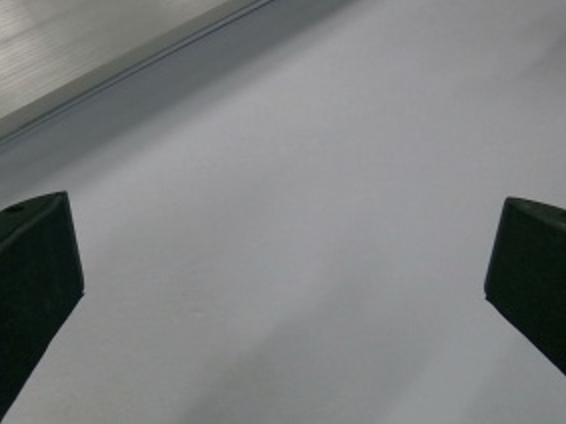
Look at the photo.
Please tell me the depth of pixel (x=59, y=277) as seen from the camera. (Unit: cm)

8.1

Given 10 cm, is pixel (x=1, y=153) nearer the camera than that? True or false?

false

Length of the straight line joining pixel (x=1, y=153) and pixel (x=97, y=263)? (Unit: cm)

9.2

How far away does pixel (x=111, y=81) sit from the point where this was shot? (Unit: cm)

24.4

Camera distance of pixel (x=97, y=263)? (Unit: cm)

17.8

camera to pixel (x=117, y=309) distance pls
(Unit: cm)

16.5

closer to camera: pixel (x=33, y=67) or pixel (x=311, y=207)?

pixel (x=311, y=207)

